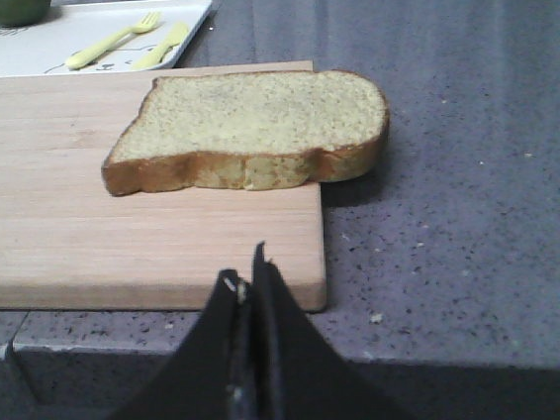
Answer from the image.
[INFO] the bread forward distance from tips along the gripper's axis (cm): 14.9
[INFO] tool-frame planar gripper move to the bread (cm): 0.3 to the right and 0.3 up
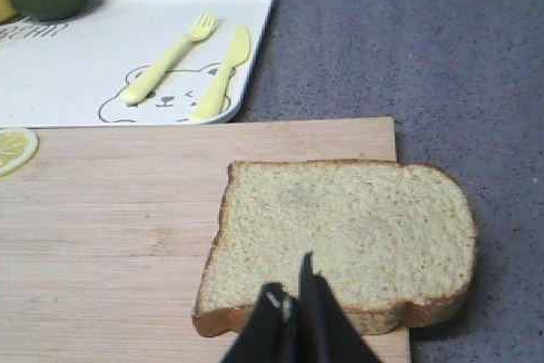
[INFO] the bread forward distance from tips along the gripper's axis (cm): 16.8
